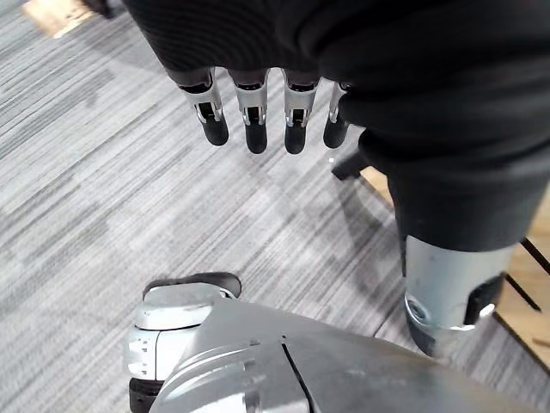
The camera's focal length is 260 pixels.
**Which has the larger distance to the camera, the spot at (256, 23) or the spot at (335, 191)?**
the spot at (335, 191)

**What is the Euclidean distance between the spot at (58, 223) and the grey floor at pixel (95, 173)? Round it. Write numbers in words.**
thirteen centimetres

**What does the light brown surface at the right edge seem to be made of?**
Wood

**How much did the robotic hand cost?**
The photo can't show what it cost.

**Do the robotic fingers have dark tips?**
Yes, they do.

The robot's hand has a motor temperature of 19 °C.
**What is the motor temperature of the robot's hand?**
19 °C

